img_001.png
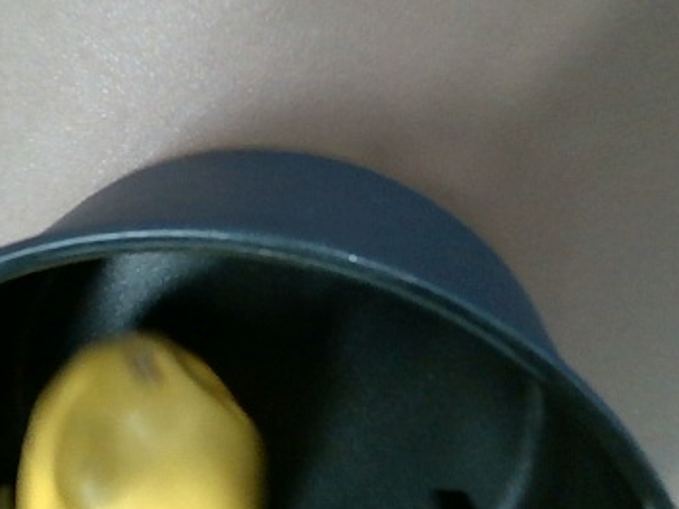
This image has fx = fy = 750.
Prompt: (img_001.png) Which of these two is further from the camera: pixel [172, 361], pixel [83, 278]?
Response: pixel [83, 278]

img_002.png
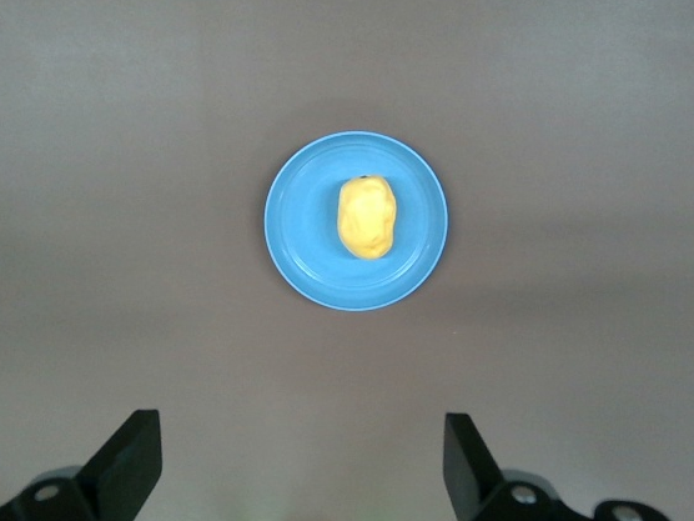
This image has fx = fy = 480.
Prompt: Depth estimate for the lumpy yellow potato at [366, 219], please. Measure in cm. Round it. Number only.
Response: 49

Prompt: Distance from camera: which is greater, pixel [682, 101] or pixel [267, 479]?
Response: pixel [267, 479]

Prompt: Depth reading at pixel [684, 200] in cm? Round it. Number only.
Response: 53

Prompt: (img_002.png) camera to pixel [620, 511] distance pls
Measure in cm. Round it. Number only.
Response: 10

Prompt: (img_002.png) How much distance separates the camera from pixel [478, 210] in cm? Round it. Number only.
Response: 54

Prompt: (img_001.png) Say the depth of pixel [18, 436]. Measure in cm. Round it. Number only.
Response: 20

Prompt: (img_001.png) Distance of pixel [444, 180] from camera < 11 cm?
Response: nope

